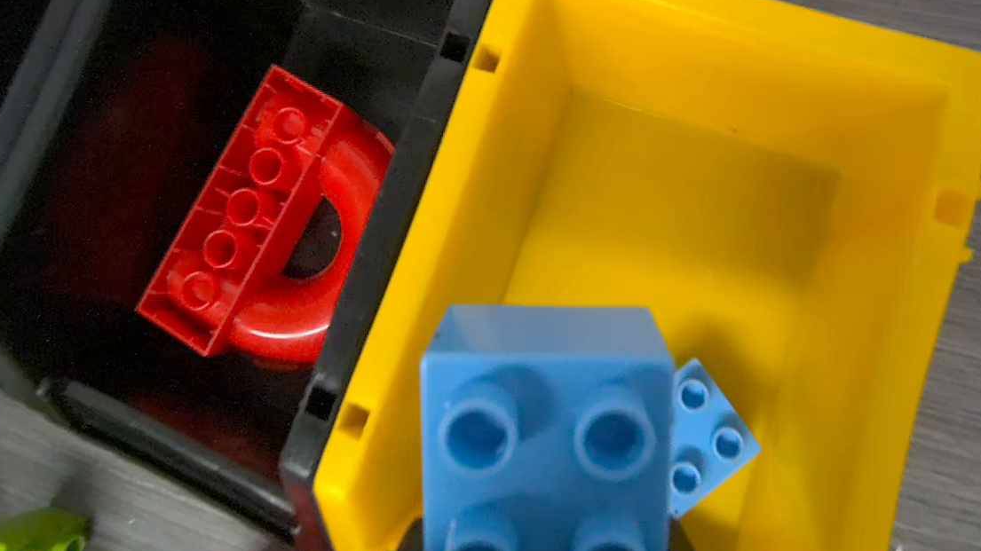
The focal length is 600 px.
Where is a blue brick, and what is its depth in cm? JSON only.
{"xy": [549, 500], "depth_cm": 7.3}
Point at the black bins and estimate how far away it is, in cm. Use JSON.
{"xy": [38, 57], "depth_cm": 17.2}
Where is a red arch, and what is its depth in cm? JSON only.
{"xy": [358, 174], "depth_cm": 21.7}
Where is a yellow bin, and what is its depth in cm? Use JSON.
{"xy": [744, 57], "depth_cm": 15.6}
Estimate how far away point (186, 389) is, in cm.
21.3
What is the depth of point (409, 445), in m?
0.16
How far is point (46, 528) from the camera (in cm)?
21.8
